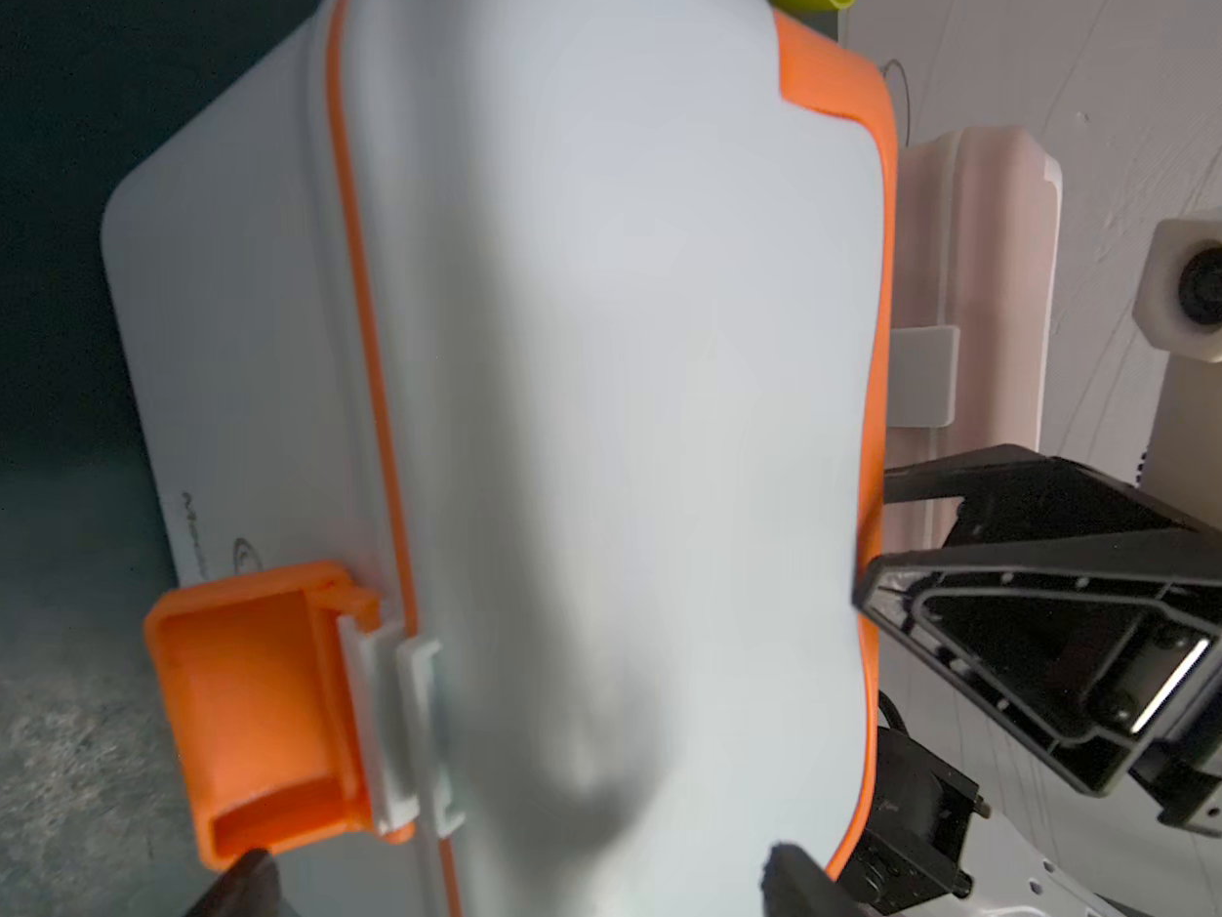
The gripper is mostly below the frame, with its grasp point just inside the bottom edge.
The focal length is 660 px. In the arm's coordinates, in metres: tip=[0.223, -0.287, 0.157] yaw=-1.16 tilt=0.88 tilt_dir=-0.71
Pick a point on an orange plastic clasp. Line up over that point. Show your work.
Orange plastic clasp: at (240, 636)
Where the gripper would land: (430, 838)
Offset right in the image: about -0.018 m
Offset up in the image: about 0.031 m
Image right, in the arm's axes = (cos(yaw), sin(yaw)) = (cos(-1.16), sin(-1.16)) = (0.399, -0.917)
Image up, in the arm's axes = (-sin(yaw), cos(yaw)) = (0.917, 0.399)
Move = offset right * image right + offset up * image up = -0.018 * (0.399, -0.917) + 0.031 * (0.917, 0.399) = (0.021, 0.029) m
Goal = tip + move = (0.223, -0.287) + (0.021, 0.029) = (0.244, -0.258) m
Distance to move = sqrt(0.021^2 + 0.029^2) = 0.036 m
Lined up before the move (within 0.02 m)? 0.036 >= 0.02, so no
